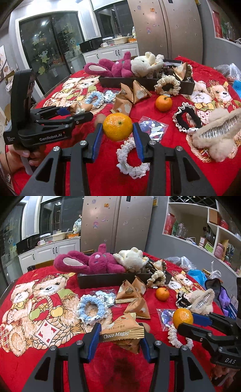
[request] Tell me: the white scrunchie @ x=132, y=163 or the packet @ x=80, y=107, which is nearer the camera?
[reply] the white scrunchie
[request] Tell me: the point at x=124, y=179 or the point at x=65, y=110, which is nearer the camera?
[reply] the point at x=124, y=179
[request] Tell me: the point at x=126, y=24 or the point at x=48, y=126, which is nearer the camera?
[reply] the point at x=48, y=126
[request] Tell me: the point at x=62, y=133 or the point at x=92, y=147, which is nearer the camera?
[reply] the point at x=92, y=147
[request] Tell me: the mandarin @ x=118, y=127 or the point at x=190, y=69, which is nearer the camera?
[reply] the mandarin @ x=118, y=127
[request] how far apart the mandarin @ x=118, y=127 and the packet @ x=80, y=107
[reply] roughly 10 centimetres
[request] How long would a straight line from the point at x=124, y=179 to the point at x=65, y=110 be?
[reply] roughly 18 centimetres
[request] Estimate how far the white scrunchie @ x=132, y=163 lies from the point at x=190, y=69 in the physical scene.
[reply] roughly 29 centimetres
